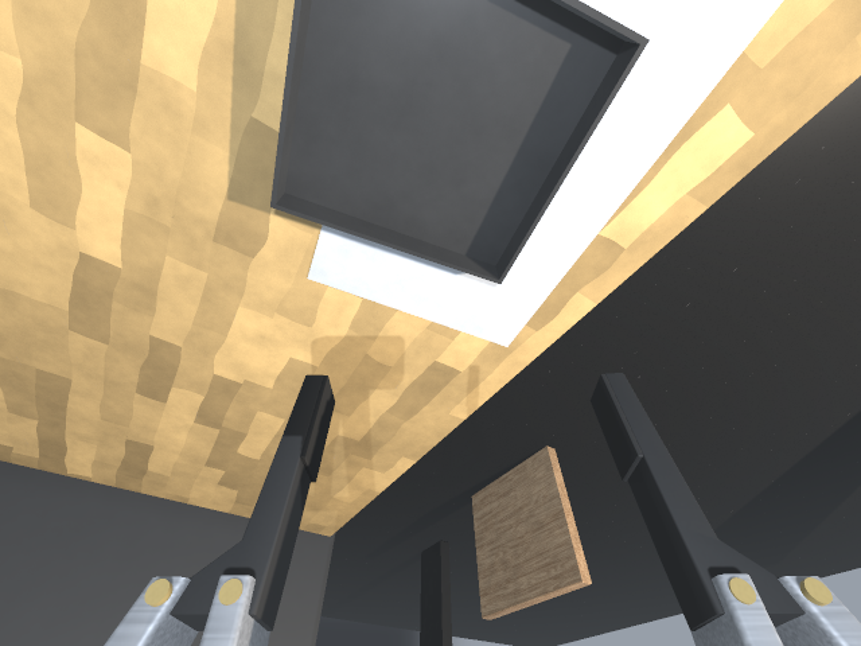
Which direction and how far sideways to align the fingertips with the spot at x=342, y=277? I need it in cm. Just the number. Positive means right.
-12.0

Tell me the sideways distance I'd have to cover to line up with the spot at x=732, y=150. I need it in cm. Just the number. Count right as positive.
+28.4

left or right of the jaws: the spot at x=155, y=43
left

How much does the wrist need to advance for the fingertips to be even with the tray located at x=443, y=119? I need it in cm. Just the number.
30.4

With a tolerance of 0.9 cm, is the gripper pointed at the tray located at x=443, y=119? True or false?
False

Would a 20 cm advance of the TCP along its approach vector fall short of the spot at x=155, y=43? True or false?
True

